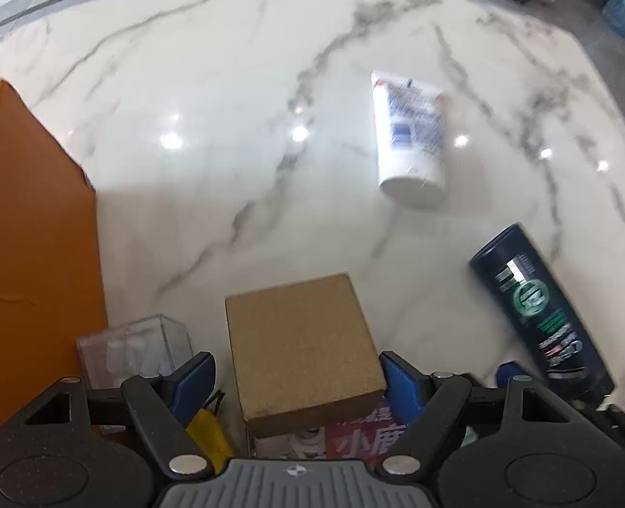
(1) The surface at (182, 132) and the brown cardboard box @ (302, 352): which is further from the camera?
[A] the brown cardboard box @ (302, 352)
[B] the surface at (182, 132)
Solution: [B]
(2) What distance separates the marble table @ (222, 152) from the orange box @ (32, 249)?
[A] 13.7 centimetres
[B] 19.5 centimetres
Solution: [A]
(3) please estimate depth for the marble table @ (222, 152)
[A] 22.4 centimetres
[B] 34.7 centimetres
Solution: [A]
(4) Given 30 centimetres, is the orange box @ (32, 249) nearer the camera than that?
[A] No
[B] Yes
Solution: [B]
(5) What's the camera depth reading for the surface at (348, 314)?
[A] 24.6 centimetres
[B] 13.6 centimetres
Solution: [B]
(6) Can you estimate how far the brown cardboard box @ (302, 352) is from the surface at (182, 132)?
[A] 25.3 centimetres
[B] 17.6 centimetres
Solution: [B]
